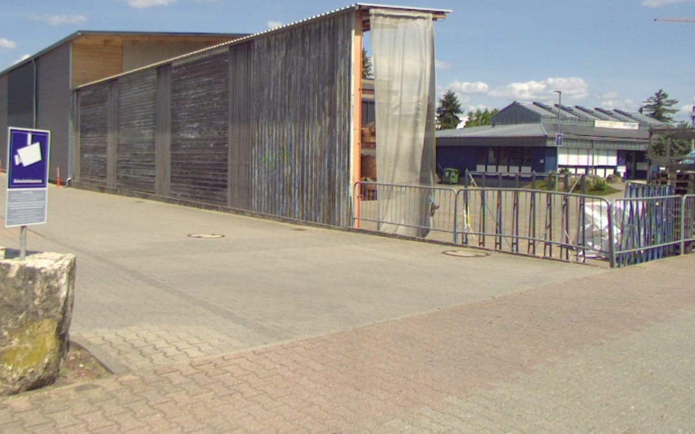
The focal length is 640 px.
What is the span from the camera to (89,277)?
7596 mm

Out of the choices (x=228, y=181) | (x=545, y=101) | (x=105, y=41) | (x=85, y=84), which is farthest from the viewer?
(x=545, y=101)

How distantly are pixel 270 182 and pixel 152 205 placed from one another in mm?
5404

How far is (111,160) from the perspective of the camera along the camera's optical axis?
88.5ft

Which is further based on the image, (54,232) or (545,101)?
(545,101)

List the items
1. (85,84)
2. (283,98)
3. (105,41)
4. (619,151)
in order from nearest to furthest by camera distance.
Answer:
(283,98), (85,84), (105,41), (619,151)

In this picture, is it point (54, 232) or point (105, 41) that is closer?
point (54, 232)

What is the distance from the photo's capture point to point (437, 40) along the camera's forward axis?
1536cm

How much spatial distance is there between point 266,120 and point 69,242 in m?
7.64

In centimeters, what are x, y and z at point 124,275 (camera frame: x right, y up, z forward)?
(-279, -71, 777)

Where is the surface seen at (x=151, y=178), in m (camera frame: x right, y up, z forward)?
(-7.45, 1.38, 23.57)

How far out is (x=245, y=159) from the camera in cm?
1826

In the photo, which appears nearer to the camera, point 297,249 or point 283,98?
point 297,249

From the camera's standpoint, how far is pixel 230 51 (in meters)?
18.6

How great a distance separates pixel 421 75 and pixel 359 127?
187cm

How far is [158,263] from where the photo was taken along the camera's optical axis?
28.9 ft

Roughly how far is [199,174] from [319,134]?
21.3ft

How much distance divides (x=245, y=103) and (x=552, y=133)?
1347 inches

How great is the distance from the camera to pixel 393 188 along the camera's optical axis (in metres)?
14.7

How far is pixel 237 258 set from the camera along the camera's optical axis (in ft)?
31.4

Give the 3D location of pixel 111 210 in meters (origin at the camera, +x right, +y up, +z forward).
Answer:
(-6.85, 0.15, 17.90)

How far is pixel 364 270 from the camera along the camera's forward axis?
29.4 ft

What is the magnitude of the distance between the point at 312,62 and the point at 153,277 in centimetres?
910
